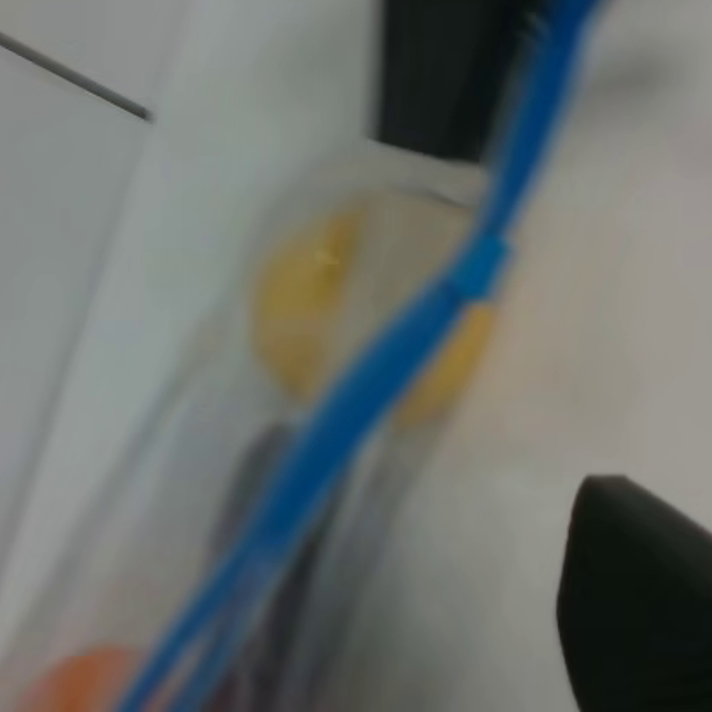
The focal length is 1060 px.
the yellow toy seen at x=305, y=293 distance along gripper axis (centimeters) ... 32
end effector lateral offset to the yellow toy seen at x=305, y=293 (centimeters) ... 4 to the right
